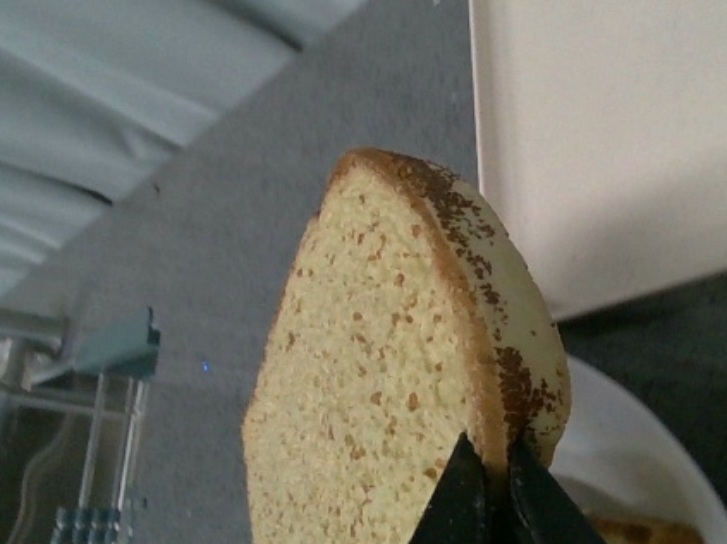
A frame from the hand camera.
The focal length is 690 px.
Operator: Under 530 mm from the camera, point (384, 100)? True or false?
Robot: True
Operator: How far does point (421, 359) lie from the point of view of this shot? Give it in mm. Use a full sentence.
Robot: As far as I can tell, point (421, 359) is 112 mm from the camera.
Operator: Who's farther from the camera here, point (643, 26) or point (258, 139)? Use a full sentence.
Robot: Depth comparison of point (643, 26) and point (258, 139): the farther is point (258, 139).
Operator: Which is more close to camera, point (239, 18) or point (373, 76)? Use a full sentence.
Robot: Of point (239, 18) and point (373, 76), nearest the camera position is point (373, 76).
